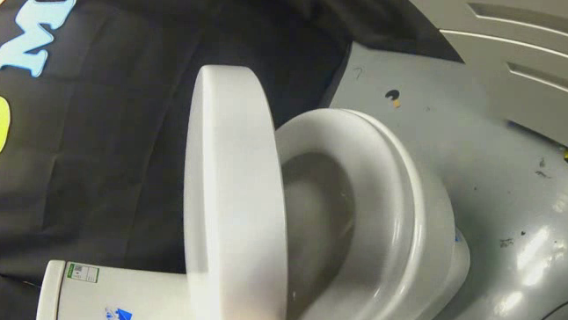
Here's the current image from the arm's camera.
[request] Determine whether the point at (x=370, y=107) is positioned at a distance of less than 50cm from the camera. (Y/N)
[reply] N
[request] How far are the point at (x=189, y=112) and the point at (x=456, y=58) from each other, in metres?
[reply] 0.889m
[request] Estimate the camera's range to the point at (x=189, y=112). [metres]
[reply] 0.981m
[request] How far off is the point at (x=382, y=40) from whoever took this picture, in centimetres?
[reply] 92.2cm
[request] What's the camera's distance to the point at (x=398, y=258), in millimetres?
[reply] 199mm
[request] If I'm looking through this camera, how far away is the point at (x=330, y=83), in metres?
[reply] 1.146m
